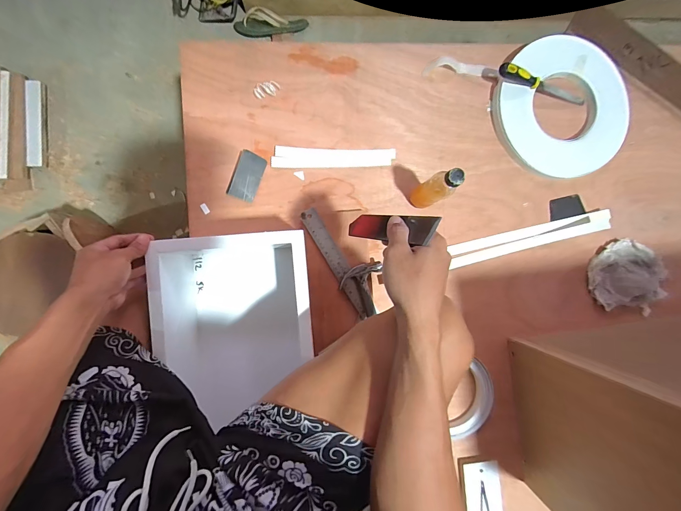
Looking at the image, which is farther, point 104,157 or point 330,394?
point 104,157

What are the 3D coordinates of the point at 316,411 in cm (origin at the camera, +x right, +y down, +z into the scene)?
(-2.8, 18.1, 34.8)

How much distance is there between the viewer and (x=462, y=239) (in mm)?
712

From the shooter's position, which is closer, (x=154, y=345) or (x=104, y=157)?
(x=154, y=345)

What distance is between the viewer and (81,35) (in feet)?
3.55

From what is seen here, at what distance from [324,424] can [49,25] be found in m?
1.63

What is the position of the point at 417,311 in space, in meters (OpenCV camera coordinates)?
(0.076, 0.056, 0.296)

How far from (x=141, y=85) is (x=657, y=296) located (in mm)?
1746

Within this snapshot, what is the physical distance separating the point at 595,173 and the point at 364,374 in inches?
32.33

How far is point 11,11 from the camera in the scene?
3.497ft

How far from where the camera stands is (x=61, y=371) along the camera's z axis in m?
0.32

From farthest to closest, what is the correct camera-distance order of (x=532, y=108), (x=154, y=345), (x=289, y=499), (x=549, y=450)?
(x=532, y=108) → (x=549, y=450) → (x=154, y=345) → (x=289, y=499)

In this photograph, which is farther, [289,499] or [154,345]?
[154,345]

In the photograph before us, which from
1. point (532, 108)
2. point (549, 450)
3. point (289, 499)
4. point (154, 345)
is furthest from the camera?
point (532, 108)

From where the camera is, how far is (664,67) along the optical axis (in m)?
0.74

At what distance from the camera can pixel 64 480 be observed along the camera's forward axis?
345mm

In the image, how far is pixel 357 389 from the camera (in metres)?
0.34

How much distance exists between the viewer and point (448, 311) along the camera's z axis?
1.186 feet

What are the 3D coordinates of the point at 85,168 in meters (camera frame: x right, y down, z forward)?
(-0.910, -0.311, 1.065)

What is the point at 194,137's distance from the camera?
0.65 meters

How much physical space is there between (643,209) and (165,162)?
149.8cm

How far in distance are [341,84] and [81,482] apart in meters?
0.80

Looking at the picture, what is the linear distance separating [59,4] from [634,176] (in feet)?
6.31
